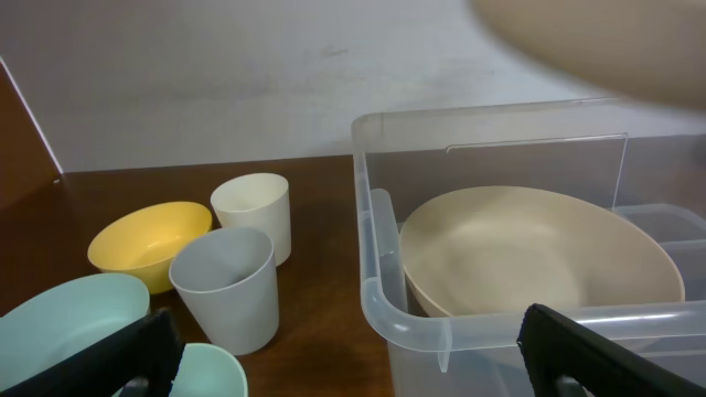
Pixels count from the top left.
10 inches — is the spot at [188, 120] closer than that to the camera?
No
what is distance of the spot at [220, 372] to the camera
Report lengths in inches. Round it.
Approx. 8 inches
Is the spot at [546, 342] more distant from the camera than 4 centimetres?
Yes
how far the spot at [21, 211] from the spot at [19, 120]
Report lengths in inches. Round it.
Approx. 7 inches
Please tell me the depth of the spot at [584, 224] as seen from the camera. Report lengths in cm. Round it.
Approx. 33 centimetres
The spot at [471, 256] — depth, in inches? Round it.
Approx. 13 inches
